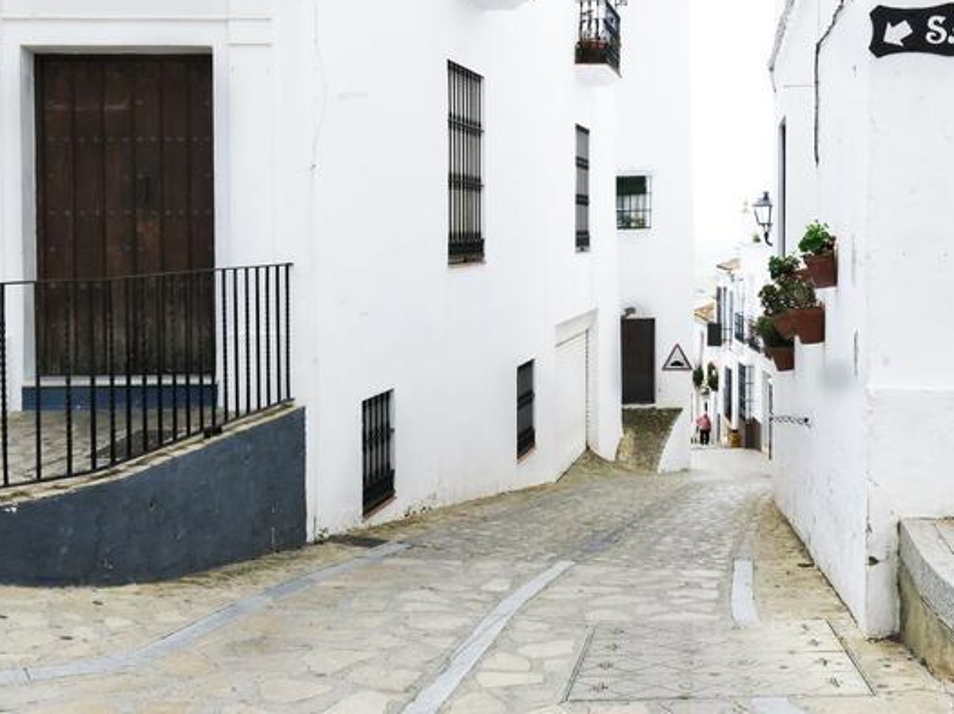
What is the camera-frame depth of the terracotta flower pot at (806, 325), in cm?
716.4
